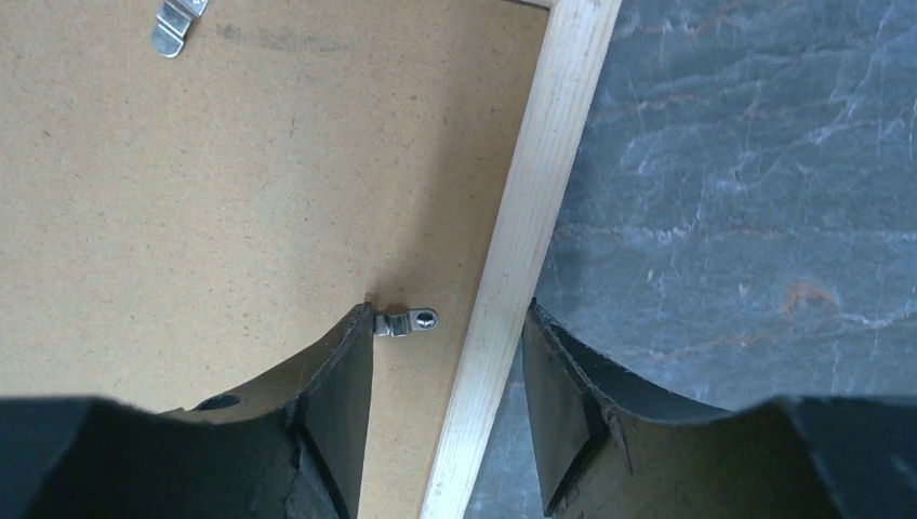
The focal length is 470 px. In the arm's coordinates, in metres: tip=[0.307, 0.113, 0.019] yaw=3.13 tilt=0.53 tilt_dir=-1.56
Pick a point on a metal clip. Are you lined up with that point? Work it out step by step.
Metal clip: at (396, 324)
Going straight down, the gripper lands at: (452, 294)
Offset right in the image: about -0.020 m
Offset up in the image: about -0.011 m
Image right, in the arm's axes = (cos(yaw), sin(yaw)) = (cos(3.13), sin(3.13)) = (-1.000, 0.012)
Image up, in the arm's axes = (-sin(yaw), cos(yaw)) = (-0.012, -1.000)
Move = offset right * image right + offset up * image up = -0.020 * (-1.000, 0.012) + (-0.011) * (-0.012, -1.000) = (0.020, 0.011) m
Target = tip + move = (0.307, 0.113) + (0.020, 0.011) = (0.327, 0.124) m
Length of the move = sqrt(0.020^2 + 0.011^2) = 0.023 m
Lined up (within 0.02 m)? 0.023 >= 0.02, so no
